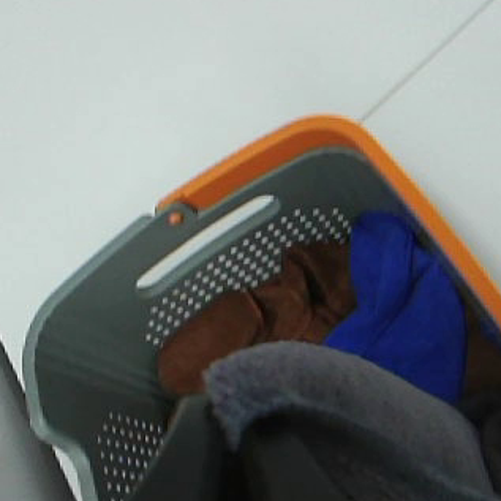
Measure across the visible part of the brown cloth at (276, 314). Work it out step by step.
Actual size: about 16.2 cm
Endpoints: (168, 389), (348, 265)
Apparent size = sqrt((348 - 168)^2 + (389 - 265)^2) = 219 px
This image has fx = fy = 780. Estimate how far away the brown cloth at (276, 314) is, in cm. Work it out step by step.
Depth = focal length * actual size / apparent size = 780 * 16.2 / 219 = 57.7 cm
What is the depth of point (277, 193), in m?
0.517
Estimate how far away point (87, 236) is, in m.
0.774
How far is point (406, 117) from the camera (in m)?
0.649
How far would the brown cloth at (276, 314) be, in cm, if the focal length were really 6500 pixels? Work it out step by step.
Depth = focal length * actual size / apparent size = 6500 * 16.2 / 219 = 480.8 cm
